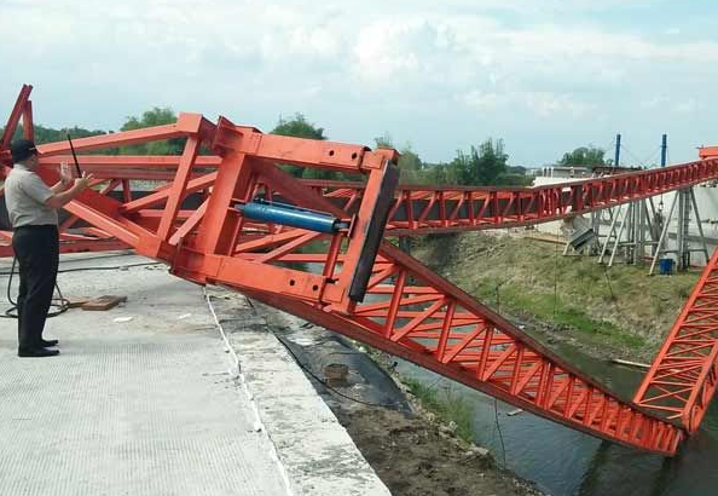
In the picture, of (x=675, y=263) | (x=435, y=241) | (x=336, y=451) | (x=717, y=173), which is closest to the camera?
(x=336, y=451)

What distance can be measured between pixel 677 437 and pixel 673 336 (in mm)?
1894

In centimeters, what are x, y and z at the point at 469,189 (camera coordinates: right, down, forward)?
(201, -106, 1188)

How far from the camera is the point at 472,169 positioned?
1560 inches

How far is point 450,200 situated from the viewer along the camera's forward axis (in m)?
12.3

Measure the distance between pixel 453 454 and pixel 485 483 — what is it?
52 cm

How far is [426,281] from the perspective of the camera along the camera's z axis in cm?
549

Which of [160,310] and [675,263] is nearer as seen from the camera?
[160,310]

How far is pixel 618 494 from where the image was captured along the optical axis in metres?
10.2

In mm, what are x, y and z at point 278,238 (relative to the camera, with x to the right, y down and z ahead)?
(-886, -99, 7111)

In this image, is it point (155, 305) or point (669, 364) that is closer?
point (155, 305)

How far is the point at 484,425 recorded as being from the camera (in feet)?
39.3

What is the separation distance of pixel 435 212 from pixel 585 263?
9999 millimetres

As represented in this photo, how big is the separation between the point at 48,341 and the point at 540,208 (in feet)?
38.3

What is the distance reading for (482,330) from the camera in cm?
675

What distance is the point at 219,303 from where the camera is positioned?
702cm

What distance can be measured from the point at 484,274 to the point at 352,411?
19.3 metres

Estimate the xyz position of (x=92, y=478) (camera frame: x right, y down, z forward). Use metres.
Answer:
(-1.30, 1.12, 3.10)

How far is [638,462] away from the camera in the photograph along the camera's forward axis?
1113 cm

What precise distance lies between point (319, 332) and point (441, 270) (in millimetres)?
19395

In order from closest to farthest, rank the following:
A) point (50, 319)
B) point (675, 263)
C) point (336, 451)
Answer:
point (336, 451), point (50, 319), point (675, 263)

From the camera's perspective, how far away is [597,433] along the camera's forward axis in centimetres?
907

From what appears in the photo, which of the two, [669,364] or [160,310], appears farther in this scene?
[669,364]
